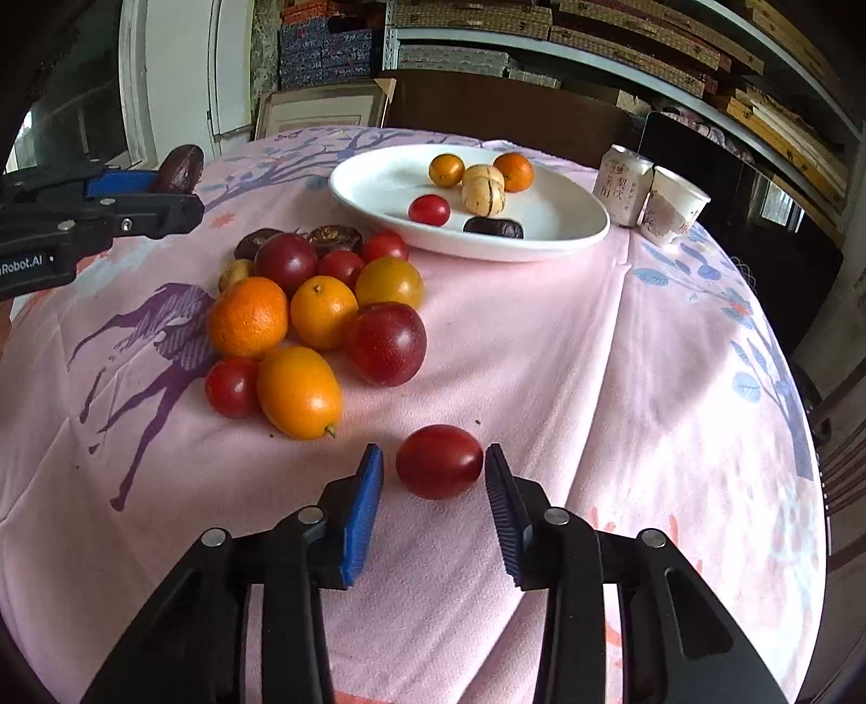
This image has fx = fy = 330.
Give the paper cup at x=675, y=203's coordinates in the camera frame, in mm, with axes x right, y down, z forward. (256, -177, 255)
